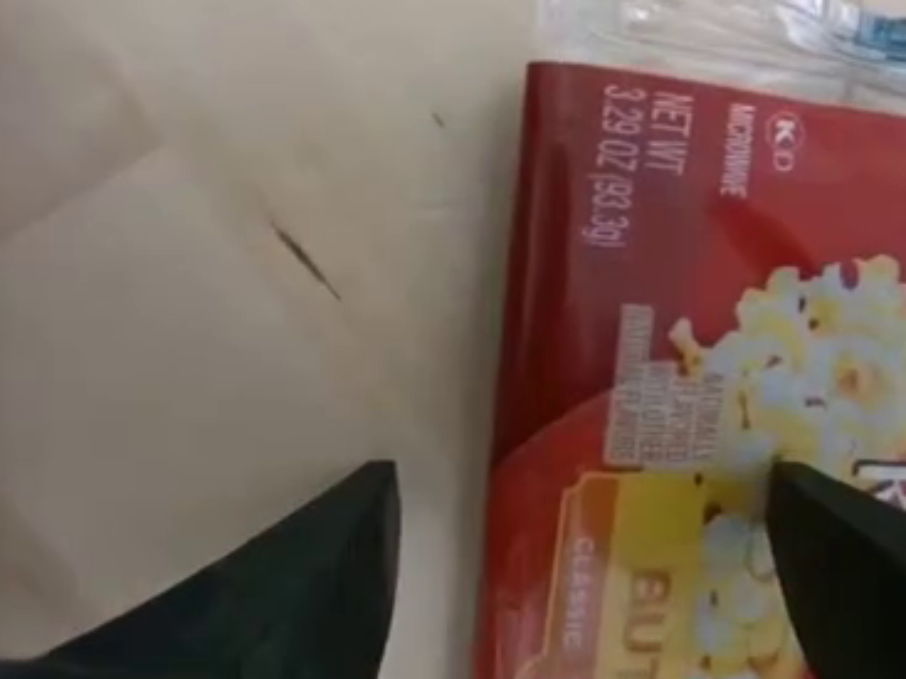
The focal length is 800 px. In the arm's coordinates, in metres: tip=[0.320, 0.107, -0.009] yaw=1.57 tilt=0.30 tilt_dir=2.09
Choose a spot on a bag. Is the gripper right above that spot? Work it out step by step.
Bag: pixel (845, 376)
Where the gripper would land: (595, 489)
Offset right in the image ≈ 0.033 m
Offset up in the image ≈ 0.016 m
Image right, in the arm's axes = (cos(yaw), sin(yaw)) = (cos(1.57), sin(1.57)) = (0.001, 1.000)
Image up, in the arm's axes = (-sin(yaw), cos(yaw)) = (-1.000, 0.001)
Move = offset right * image right + offset up * image up = 0.033 * (0.001, 1.000) + 0.016 * (-1.000, 0.001) = (-0.016, 0.033) m
Goal = tip + move = (0.320, 0.107) + (-0.016, 0.033) = (0.304, 0.140) m
Distance to move = sqrt((-0.016)^2 + 0.033^2) = 0.037 m
Lined up (within 0.02 m)? 0.037 >= 0.02, so no
